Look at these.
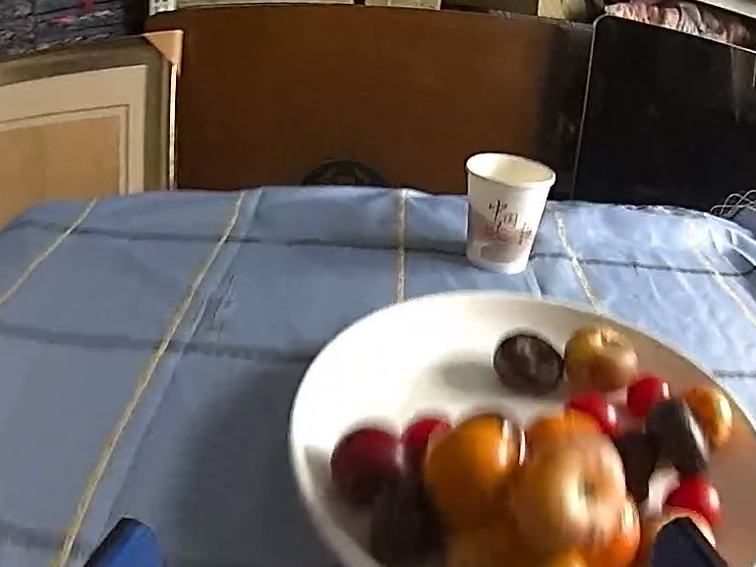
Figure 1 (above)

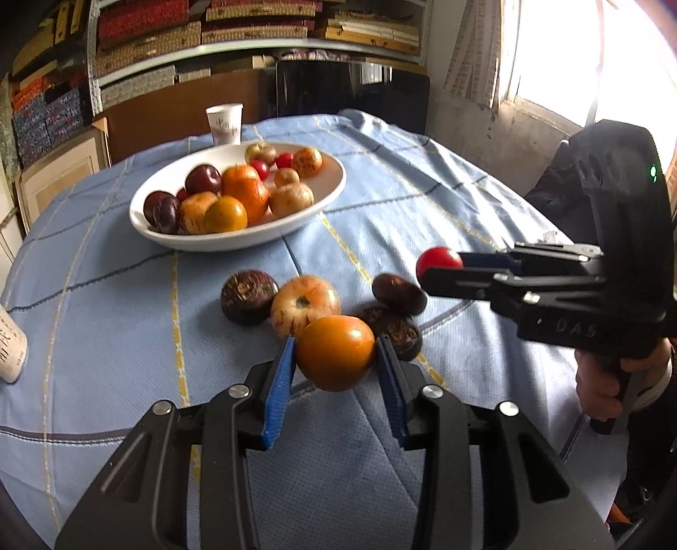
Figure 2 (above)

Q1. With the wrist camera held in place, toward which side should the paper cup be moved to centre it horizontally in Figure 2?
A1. Right

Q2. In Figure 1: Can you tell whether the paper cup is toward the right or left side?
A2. Right

